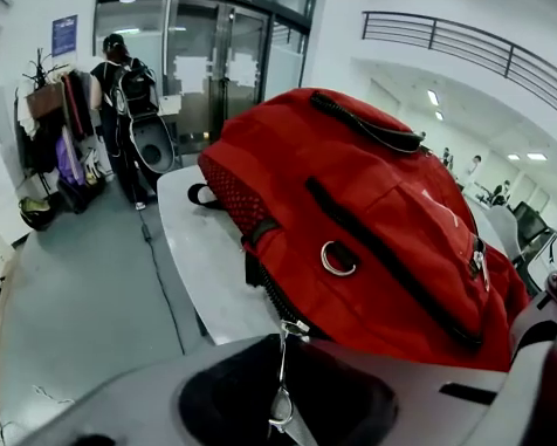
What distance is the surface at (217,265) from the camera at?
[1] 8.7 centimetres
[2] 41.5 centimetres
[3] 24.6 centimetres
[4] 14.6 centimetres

[4] 14.6 centimetres

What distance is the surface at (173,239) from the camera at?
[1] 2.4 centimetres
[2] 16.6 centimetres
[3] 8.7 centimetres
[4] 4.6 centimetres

[2] 16.6 centimetres

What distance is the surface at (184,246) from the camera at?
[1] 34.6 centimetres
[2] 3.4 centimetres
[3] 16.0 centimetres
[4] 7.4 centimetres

[3] 16.0 centimetres

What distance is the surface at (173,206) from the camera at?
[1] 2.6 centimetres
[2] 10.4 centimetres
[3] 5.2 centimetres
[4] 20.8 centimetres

[4] 20.8 centimetres

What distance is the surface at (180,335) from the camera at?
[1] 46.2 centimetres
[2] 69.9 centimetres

[2] 69.9 centimetres

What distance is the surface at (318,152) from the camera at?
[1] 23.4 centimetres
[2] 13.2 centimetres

[2] 13.2 centimetres

